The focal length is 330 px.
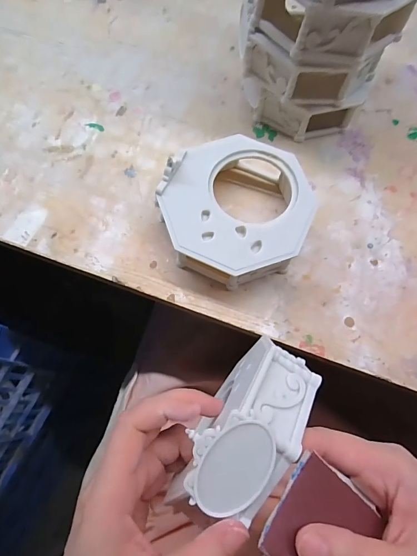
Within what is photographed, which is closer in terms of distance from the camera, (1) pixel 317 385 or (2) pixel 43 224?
(1) pixel 317 385

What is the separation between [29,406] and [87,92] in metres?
0.477

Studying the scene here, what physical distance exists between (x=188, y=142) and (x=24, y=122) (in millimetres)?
161

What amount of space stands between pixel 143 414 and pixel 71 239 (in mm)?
168

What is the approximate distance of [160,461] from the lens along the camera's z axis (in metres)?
0.196

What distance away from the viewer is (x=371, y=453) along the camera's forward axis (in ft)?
0.551

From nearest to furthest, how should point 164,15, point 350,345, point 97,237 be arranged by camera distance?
point 350,345
point 97,237
point 164,15

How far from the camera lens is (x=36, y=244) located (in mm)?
275

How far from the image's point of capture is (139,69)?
34.3 cm

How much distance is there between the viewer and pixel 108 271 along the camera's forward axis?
267mm

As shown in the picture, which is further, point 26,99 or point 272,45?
point 26,99

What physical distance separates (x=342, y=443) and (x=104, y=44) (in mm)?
425

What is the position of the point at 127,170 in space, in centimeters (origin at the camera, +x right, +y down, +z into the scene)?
(-7.4, -9.8, 30.1)

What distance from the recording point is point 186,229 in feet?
0.793

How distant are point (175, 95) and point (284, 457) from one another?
333mm

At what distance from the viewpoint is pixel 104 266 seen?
0.880ft

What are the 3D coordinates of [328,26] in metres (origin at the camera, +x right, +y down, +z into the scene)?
(0.082, -0.173, 0.225)

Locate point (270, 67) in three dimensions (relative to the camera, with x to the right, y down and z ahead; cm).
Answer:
(5.1, -17.2, 26.8)

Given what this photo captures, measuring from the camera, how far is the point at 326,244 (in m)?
0.279

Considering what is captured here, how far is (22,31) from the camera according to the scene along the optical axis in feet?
1.168

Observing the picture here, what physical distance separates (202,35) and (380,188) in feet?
0.845

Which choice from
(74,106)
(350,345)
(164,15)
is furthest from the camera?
(164,15)

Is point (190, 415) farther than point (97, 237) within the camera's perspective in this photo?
No
